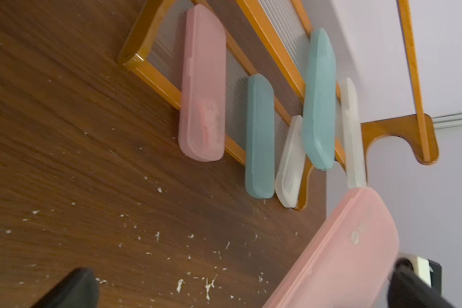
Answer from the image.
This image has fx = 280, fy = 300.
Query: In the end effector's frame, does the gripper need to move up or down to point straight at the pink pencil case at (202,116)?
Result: down
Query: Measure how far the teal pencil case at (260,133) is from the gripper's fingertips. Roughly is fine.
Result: approx. 411 millimeters
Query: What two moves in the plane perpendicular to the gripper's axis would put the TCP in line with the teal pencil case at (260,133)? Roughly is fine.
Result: right by 17 millimeters; down by 167 millimeters
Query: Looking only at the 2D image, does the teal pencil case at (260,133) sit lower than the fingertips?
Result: no
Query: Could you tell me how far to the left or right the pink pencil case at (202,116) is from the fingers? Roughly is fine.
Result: left by 65 millimeters
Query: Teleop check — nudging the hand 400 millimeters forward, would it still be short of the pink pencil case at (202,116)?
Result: no
